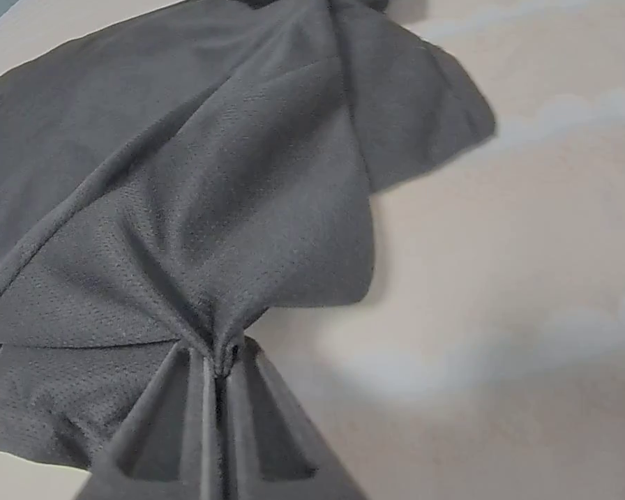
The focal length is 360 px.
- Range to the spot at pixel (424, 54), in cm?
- 13.4 centimeters
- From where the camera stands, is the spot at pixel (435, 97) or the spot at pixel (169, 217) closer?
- The spot at pixel (169, 217)
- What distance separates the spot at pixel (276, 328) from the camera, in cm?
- 11.4 centimeters
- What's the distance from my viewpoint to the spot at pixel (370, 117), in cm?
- 13.0 centimeters
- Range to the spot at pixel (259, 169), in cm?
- 11.7 centimeters
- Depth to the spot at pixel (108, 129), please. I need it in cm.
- 17.0 centimeters
